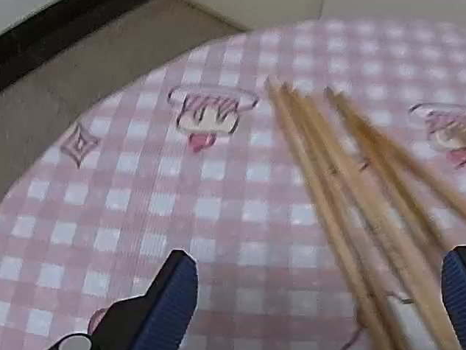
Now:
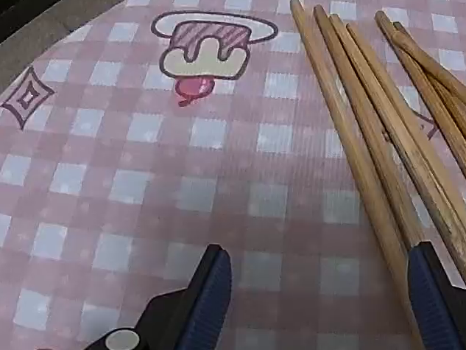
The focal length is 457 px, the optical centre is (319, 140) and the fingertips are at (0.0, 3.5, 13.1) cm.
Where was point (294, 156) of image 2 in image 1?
[272, 183]
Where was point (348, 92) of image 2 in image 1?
[305, 142]
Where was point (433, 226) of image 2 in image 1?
[363, 226]
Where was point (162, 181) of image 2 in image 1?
[184, 199]
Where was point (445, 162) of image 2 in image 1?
[372, 186]
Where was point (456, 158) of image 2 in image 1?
[380, 183]
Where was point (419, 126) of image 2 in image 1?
[354, 163]
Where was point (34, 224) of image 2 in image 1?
[94, 230]
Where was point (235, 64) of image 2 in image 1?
[229, 124]
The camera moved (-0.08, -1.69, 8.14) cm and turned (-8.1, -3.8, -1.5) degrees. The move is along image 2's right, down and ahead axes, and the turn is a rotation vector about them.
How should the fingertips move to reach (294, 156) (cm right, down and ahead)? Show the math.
Same point in image 1: (272, 183)
Lens distortion: small
Corrected for the turn = (272, 183) rotated by (8.1, 3.8, 1.5) degrees = (302, 117)
Parallax in y = 117 - 156 = -39 px
Pixels from centre = 117 - 140 = -23 px
Depth = (focal length × move down - pixels from centre × move ahead) / parallax = (457 × (-1.69) - (-23) × 8.14) / (-39) = (-772.33 - (-187.22)) / (-39) = -585.11 / (-39) = 15.0 cm
Right of the camera = (x - centre x) × depth / focal length = (294 - 319) × 15.0 / 457 = -0.8 cm
Down from the camera = (y - centre y) × depth / focal length = (156 - 140) × 15.0 / 457 = 0.5 cm
From the fingertips = (right, down, depth) - fingertips = (-0.8, 0.5, 15.0) - (0.0, 3.5, 13.1) = (-0.8, -3.0, 1.9) cm
Between the fingers? no
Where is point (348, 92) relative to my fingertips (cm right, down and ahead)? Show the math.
Same point in image 1: (305, 142)
Lens distortion: small
Corrected for the turn = (305, 142) rotated by (8.1, 3.8, 1.5) degrees = (336, 77)
Parallax in y = 77 - 92 = -15 px
Pixels from centre = 77 - 140 = -63 px
Depth = (focal length × move down - pixels from centre × move ahead) / parallax = (457 × (-1.69) - (-63) × 8.14) / (-15) = (-772.33 - (-512.82)) / (-15) = -259.51 / (-15) = 17.3 cm
Right of the camera = (x - centre x) × depth / focal length = (348 - 319) × 17.3 / 457 = 1.1 cm
Down from the camera = (y - centre y) × depth / focal length = (92 - 140) × 17.3 / 457 = -1.8 cm
From the fingertips = (right, down, depth) - fingertips = (1.1, -1.8, 17.3) - (0.0, 3.5, 13.1) = (1.1, -5.3, 4.2) cm
Between the fingers? no
